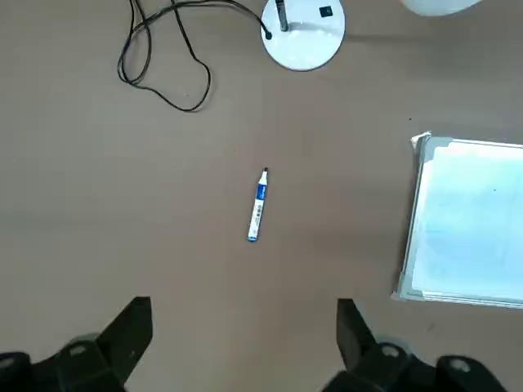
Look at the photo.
Give the distance from the end effector fingertips to the marker. No need to be exact.
approx. 16 inches
